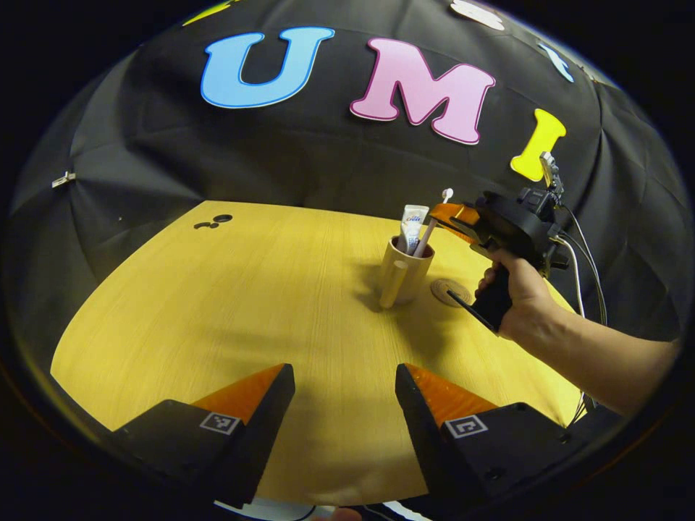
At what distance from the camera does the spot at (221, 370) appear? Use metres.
That's 0.218 m.
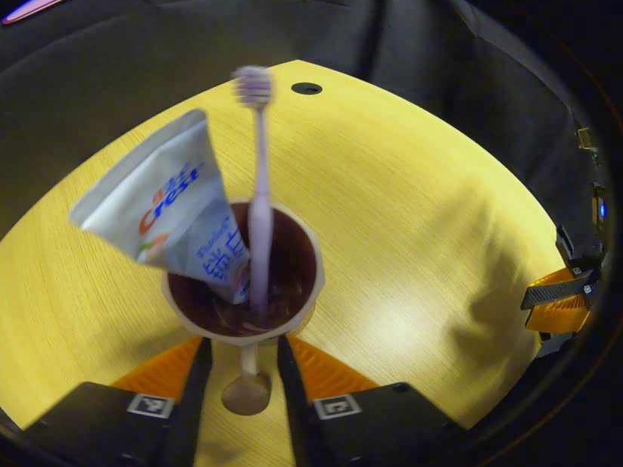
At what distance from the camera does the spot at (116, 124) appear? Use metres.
That's 0.231 m.
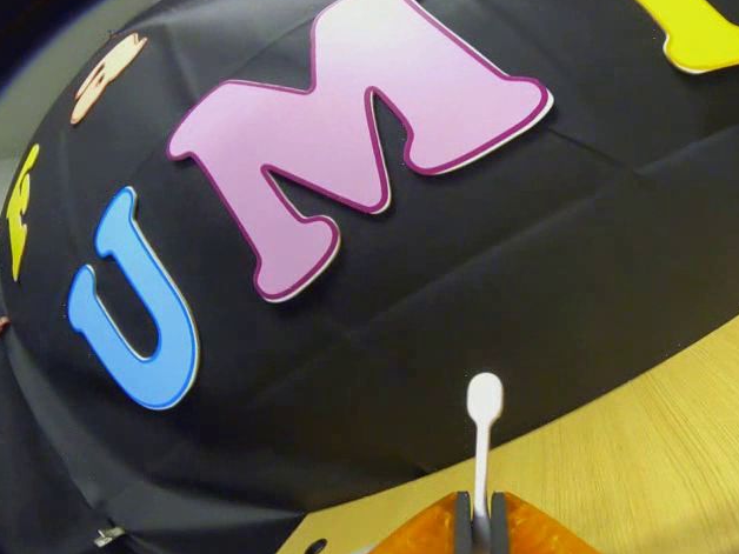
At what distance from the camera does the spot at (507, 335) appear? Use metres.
That's 0.369 m.
